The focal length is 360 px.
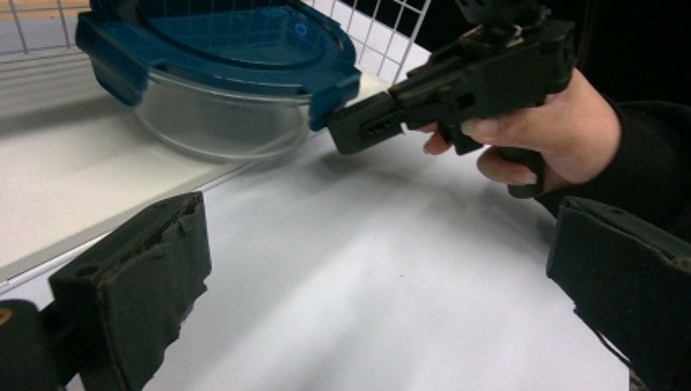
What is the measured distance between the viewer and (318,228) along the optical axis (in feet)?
0.742

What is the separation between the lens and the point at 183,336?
15.8 cm

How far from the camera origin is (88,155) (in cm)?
19.5

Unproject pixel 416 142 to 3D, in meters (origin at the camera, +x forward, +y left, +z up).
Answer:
(0.337, -0.067, 0.051)

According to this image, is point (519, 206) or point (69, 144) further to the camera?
point (519, 206)

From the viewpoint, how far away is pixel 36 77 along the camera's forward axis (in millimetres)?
224

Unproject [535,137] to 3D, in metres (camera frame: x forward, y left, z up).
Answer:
(0.210, -0.113, 0.035)

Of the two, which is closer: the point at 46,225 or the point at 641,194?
the point at 46,225

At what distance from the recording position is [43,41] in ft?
0.826

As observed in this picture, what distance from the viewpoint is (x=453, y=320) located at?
8.15 inches

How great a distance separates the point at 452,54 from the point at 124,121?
0.212m

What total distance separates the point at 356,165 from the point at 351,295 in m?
0.118

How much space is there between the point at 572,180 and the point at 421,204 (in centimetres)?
10.5

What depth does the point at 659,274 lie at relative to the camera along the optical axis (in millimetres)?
64

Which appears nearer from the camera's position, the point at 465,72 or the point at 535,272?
the point at 465,72

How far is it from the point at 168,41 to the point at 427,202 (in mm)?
203

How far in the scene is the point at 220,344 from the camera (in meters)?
0.160
